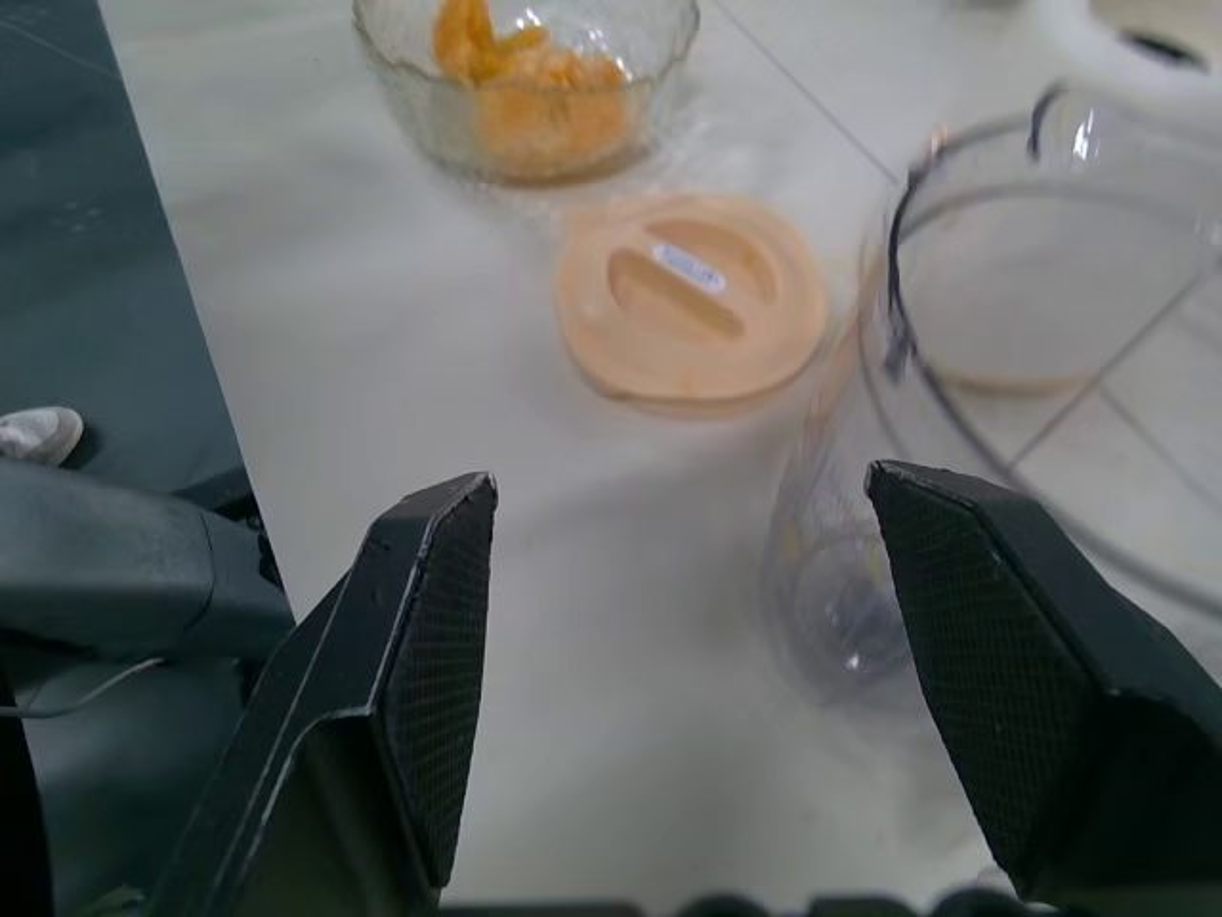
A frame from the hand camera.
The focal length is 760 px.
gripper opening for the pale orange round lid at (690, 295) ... 12 centimetres
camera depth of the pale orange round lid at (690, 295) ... 34 centimetres
